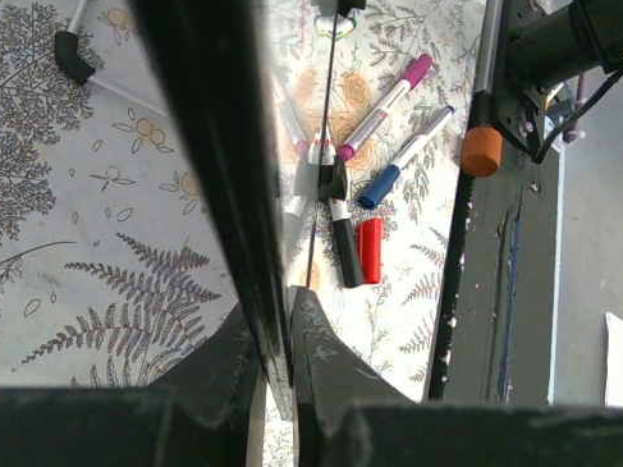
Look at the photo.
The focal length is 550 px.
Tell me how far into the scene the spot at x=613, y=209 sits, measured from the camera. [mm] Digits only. 607
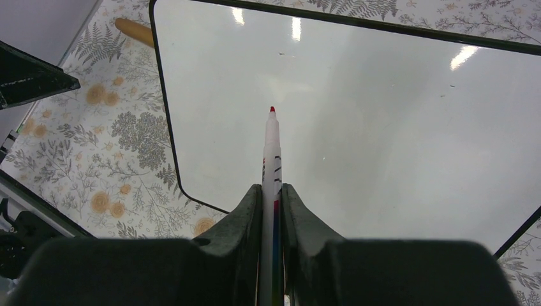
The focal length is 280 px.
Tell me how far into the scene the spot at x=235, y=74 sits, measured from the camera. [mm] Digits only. 293
